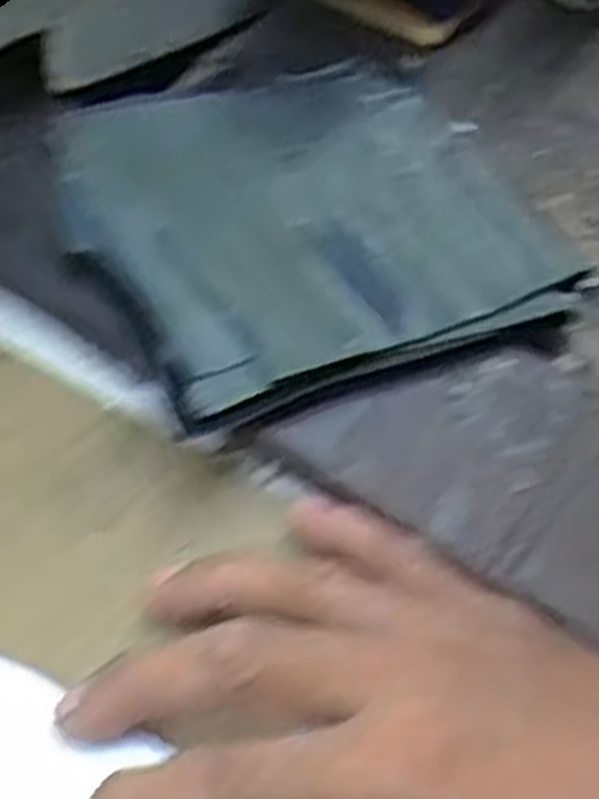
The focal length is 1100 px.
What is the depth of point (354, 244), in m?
0.385
